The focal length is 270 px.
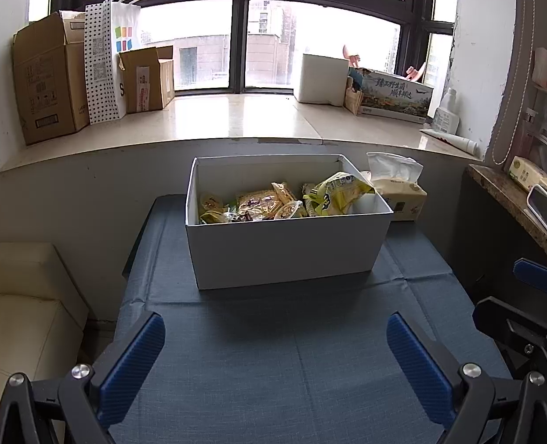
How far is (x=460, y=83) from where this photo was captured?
0.68m

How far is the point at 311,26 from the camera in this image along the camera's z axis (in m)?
0.87

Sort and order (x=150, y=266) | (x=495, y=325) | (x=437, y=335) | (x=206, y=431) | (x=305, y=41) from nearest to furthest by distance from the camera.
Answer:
1. (x=495, y=325)
2. (x=206, y=431)
3. (x=437, y=335)
4. (x=150, y=266)
5. (x=305, y=41)

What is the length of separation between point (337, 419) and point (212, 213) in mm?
343

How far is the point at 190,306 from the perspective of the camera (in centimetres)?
35.8

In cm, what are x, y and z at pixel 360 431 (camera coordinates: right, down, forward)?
(9.9, 23.6, 22.5)

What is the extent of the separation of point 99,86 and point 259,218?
2.203 ft

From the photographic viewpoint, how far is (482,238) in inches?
33.85

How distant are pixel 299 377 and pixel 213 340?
0.12 metres

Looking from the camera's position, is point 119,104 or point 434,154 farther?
point 119,104

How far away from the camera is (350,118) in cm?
76.4

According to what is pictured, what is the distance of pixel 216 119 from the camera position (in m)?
0.66

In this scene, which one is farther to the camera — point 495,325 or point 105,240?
point 105,240

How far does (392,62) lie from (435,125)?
427 mm

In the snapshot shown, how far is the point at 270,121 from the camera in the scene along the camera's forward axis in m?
0.65

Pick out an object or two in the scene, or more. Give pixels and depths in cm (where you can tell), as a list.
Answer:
- dotted bag [109,63]: 58.0 cm
- stone shelf [520,216]
- white box [287,249]: 36.5 cm
- large yellow bag [338,195]: 43.0 cm
- blue cloth [283,392]: 26.7 cm
- tissue box [399,195]: 51.1 cm

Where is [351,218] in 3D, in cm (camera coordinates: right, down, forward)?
(10.5, -0.5, 35.4)

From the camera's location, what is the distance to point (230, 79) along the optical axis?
951 mm
